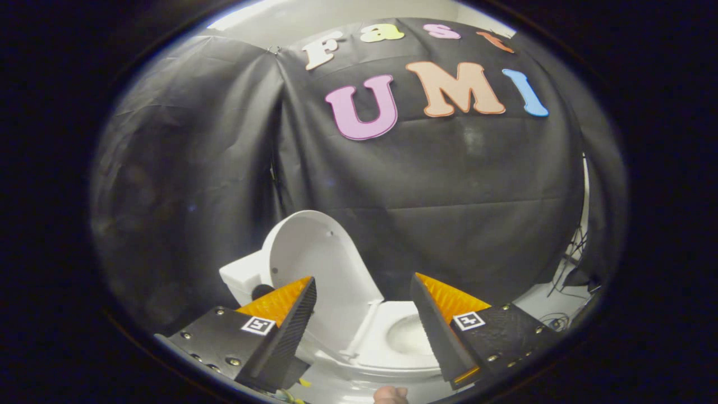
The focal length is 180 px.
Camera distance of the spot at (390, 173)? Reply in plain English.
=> From where the picture was taken, the spot at (390, 173) is about 28.2 inches away.
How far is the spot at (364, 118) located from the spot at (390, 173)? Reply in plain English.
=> The 3D distance between the spot at (364, 118) and the spot at (390, 173) comes to 11.7 inches.
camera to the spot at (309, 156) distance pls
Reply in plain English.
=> The distance between the lens and the spot at (309, 156) is 31.1 inches.
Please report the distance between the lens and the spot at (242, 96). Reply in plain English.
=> The spot at (242, 96) sits 21.7 inches from the camera.
